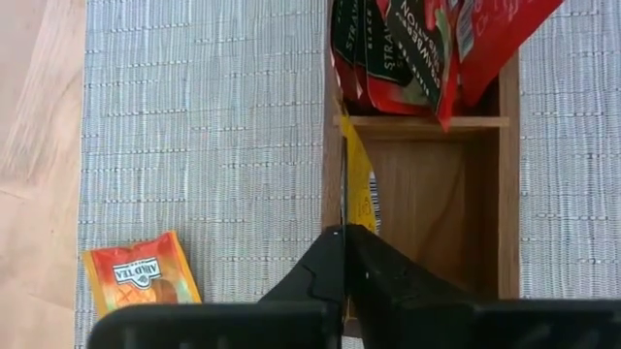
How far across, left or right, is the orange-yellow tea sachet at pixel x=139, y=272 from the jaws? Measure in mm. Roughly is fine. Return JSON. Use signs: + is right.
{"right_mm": -112}

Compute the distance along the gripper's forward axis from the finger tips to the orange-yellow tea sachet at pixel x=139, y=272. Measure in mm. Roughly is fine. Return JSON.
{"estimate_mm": 56}

